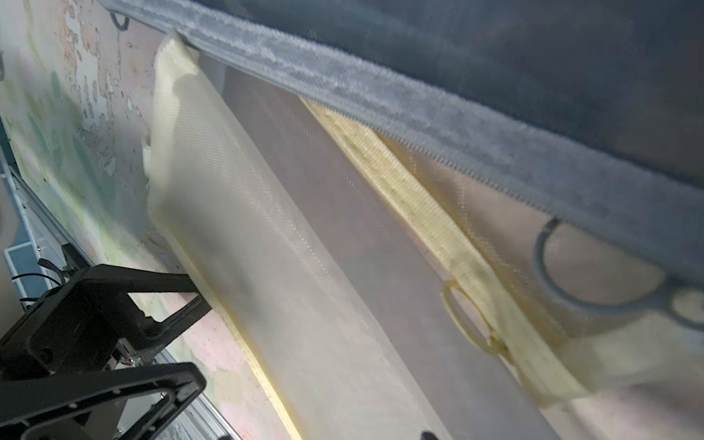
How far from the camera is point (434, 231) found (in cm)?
10.9

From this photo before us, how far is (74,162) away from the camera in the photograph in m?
0.30

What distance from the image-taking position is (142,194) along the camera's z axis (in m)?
0.23

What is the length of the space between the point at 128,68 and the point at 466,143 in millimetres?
199

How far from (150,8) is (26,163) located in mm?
453

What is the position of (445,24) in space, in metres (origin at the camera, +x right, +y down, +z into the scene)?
(0.022, -0.043, 0.088)

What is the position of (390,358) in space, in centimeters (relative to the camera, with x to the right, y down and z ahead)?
(1.5, 5.3, 13.6)

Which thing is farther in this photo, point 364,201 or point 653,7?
point 364,201

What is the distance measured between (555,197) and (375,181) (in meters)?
0.05

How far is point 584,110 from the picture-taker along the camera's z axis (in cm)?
8.1

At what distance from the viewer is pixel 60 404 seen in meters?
0.12

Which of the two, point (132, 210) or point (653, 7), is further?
point (132, 210)

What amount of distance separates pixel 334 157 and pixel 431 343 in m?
0.07

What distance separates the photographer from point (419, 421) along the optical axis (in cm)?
13.8

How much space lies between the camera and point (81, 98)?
0.800 ft

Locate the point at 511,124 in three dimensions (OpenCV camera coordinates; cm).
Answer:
(3.6, -2.0, 8.5)

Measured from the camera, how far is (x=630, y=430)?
96 millimetres

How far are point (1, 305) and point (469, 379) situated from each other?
0.22 metres

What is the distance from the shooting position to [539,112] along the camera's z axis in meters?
0.08

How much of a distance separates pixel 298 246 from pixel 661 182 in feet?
0.36

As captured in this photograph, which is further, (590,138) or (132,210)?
(132,210)

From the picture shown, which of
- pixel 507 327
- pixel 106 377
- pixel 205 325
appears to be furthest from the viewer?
pixel 205 325

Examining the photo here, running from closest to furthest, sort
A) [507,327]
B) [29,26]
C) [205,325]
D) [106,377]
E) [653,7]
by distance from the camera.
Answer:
[653,7], [507,327], [106,377], [205,325], [29,26]
